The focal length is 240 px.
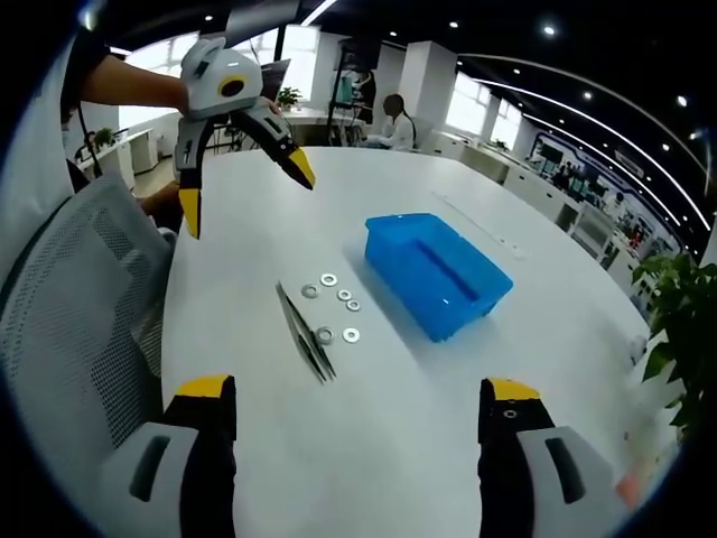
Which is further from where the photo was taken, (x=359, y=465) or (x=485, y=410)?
(x=359, y=465)

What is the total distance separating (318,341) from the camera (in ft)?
0.690

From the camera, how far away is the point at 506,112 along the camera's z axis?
409.7 cm

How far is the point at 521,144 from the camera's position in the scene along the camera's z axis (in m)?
4.567

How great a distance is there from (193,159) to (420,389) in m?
0.298

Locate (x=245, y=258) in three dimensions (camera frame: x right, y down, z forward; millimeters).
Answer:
(-145, -20, 276)

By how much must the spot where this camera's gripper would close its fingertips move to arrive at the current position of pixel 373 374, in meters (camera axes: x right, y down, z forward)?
(0.008, 0.026, 0.068)

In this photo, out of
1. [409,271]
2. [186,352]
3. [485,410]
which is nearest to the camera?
[485,410]

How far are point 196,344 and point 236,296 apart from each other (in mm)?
71

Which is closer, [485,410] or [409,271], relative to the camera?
[485,410]

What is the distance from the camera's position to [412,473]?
5.08 inches

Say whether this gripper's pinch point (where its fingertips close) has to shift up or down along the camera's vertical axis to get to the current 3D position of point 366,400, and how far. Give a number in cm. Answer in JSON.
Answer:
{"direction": "down", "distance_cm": 4.1}

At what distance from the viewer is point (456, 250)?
31.0cm

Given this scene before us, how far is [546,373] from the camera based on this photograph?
0.208 m

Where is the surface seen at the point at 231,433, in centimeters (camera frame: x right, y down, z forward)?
(-5.1, 6.3, 6.8)

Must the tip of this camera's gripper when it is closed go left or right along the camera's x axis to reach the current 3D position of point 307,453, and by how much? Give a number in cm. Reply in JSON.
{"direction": "left", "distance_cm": 4.2}

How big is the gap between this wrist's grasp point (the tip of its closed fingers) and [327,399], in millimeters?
66

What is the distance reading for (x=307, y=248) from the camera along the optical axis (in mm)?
311

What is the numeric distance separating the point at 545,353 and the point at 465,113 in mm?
5494

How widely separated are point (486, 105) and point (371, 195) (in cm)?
585.4

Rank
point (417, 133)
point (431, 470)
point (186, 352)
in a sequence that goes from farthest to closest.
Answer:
point (417, 133) > point (186, 352) > point (431, 470)

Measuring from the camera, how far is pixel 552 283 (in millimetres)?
368

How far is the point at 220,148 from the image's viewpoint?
2.860 meters

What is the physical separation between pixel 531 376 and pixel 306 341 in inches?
10.12

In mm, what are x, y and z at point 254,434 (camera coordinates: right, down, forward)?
(-78, 119, 134)

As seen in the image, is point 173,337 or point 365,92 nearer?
point 173,337

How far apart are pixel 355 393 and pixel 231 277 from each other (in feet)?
0.615
